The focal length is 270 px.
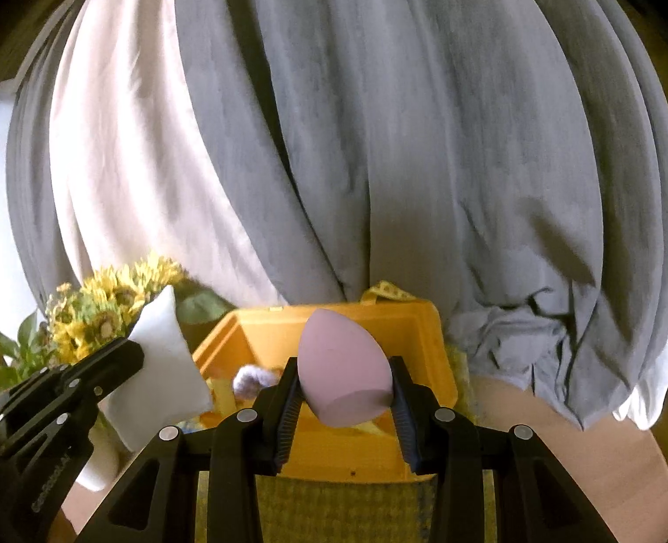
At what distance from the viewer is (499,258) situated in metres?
0.33

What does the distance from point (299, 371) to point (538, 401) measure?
0.40 m

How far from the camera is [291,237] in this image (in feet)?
1.15

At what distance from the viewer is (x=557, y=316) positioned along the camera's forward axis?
306mm

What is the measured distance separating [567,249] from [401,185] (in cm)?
22.1

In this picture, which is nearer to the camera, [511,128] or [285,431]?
[285,431]

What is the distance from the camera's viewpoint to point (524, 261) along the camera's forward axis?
0.30 metres

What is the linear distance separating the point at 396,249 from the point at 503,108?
0.732 ft

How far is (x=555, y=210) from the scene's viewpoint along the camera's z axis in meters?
0.22

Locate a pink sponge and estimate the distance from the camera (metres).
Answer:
[340, 367], 0.090 metres

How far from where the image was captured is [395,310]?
0.35m

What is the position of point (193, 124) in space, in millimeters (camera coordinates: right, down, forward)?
(-242, -257, 372)

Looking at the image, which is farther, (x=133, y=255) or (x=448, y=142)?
(x=133, y=255)

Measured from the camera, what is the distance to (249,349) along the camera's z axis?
39.8 cm

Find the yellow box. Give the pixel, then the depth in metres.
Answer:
(423, 341), 0.287 metres

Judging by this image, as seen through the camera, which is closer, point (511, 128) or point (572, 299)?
point (511, 128)

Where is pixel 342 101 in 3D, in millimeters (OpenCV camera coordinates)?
(8, -215, 293)

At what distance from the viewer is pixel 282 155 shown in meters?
0.32

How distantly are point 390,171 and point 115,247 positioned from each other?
488 mm
